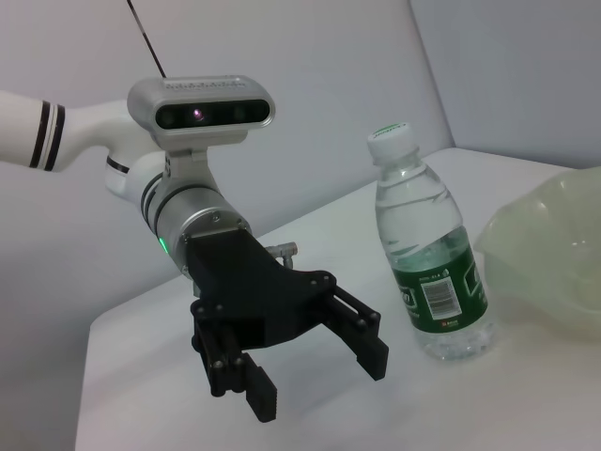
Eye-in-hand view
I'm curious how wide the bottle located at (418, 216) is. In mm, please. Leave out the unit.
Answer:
58
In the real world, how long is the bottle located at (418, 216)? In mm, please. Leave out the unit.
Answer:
178
